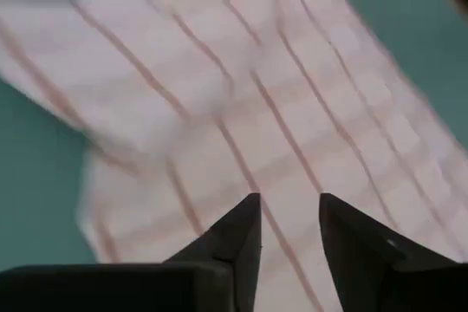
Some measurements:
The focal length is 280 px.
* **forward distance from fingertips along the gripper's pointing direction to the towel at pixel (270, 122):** 0.175 metres
